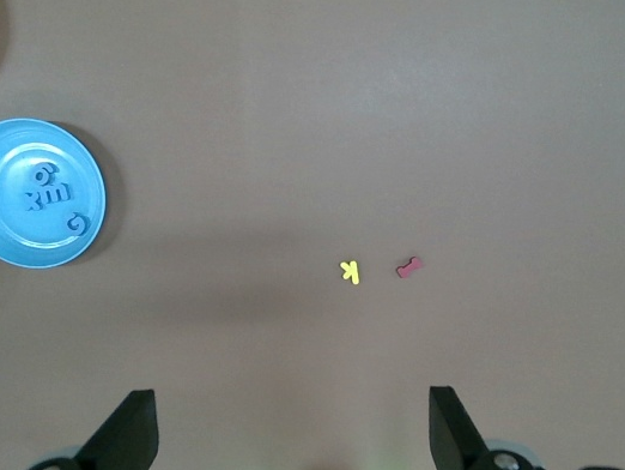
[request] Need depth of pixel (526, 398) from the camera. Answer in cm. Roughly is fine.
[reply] The depth is 68 centimeters.
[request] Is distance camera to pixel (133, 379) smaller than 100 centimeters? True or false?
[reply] true
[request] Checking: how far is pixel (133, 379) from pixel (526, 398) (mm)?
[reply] roughly 582 millimeters
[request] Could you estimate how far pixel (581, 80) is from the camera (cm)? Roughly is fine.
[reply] 59 centimeters.
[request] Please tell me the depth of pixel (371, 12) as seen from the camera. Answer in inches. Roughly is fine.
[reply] Close to 23 inches.
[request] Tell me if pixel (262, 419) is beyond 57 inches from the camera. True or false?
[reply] false
